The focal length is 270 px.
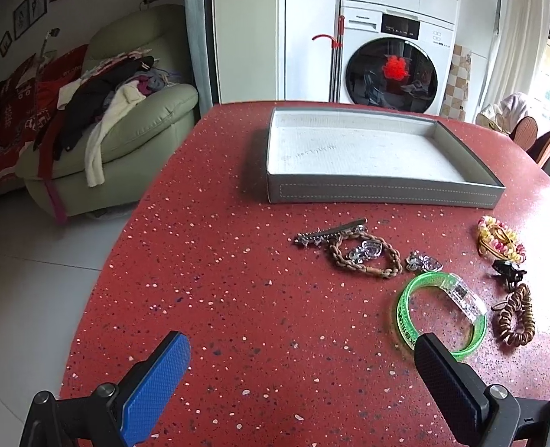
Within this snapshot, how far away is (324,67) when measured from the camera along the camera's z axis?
3.944 ft

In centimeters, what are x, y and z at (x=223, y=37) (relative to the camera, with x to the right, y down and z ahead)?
(-22.9, -77.0, 89.7)

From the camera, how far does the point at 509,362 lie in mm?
125

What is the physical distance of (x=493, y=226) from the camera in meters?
0.225

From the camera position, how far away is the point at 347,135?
15.39 inches

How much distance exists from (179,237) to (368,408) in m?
0.217

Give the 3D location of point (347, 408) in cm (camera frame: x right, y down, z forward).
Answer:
(4.2, 11.0, 12.8)

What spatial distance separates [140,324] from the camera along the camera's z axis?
18.0 cm

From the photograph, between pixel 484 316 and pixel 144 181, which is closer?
pixel 484 316

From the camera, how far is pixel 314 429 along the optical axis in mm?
120

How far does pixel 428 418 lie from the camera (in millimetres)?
113

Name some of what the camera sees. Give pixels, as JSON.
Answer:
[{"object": "green bangle", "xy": [441, 314]}]

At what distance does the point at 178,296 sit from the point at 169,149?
34.65 inches

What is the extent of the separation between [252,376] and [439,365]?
0.380 ft

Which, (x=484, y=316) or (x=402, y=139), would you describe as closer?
(x=484, y=316)

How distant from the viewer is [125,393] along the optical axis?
0.061 meters

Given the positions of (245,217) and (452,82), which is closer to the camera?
(245,217)

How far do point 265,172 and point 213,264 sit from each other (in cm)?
14.5
